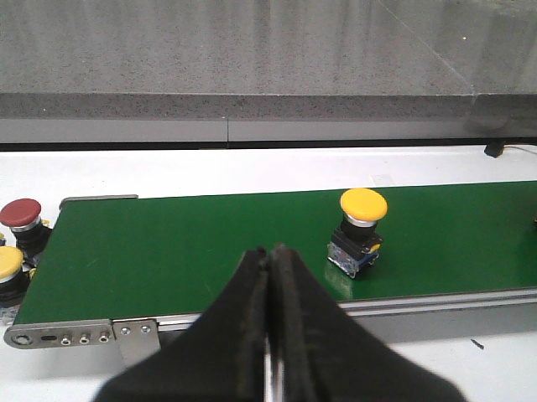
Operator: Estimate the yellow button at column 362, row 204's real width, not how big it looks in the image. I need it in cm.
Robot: Edge to edge, the yellow button at column 362, row 204 spans 4 centimeters.
